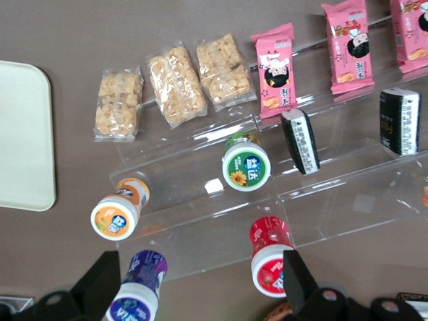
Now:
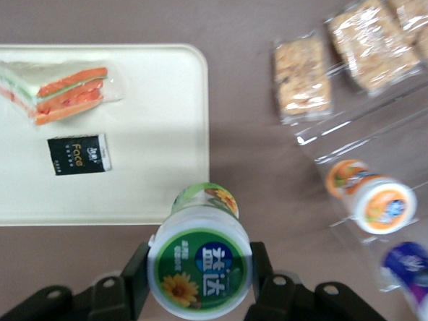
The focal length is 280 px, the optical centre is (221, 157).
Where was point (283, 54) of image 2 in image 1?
[106, 83]
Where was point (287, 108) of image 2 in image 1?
[97, 128]
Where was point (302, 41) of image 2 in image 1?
[124, 74]
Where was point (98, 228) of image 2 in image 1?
out of view
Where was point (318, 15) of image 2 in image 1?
[144, 54]
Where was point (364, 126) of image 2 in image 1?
[184, 150]
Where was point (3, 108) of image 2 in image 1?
out of view
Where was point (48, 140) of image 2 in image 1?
out of view
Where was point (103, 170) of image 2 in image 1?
out of view
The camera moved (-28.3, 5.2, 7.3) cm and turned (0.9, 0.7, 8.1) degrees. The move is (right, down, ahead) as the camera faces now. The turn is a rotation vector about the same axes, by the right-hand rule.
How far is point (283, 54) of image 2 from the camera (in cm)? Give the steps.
Same point in image 1: (106, 83)
Lens distortion: small
Without the rotation = (106, 83) rotated by (-0.9, -0.7, -8.1) degrees = (93, 104)
Shift in x = 93 - 283 = -190 px
Pixels from centre = 93 - 221 = -128 px
Depth = (focal length * move right - pixels from centre * move ahead) / shift = (280 * (-28.3) - (-128) * 7.3) / (-190) = (-7924 - (-934.4)) / (-190) = -6989.6 / (-190) = 36.8 cm
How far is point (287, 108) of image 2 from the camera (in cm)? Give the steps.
Same point in image 1: (97, 128)
Lens distortion: small
Without the rotation = (97, 128) rotated by (-0.9, -0.7, -8.1) degrees = (90, 150)
Shift in x = 90 - 287 = -197 px
Pixels from centre = 90 - 221 = -131 px
Depth = (focal length * move right - pixels from centre * move ahead) / shift = (280 * (-28.3) - (-131) * 7.3) / (-197) = (-7924 - (-956.3)) / (-197) = -6967.7 / (-197) = 35.4 cm
